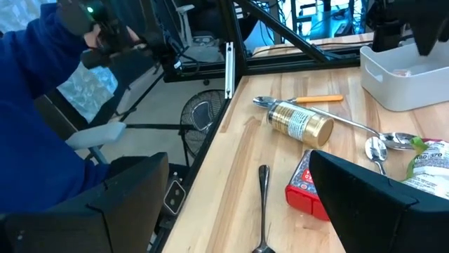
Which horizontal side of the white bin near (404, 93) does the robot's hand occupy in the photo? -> Left
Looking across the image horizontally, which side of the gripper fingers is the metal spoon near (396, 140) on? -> Right
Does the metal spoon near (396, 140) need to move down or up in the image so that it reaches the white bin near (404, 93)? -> Up
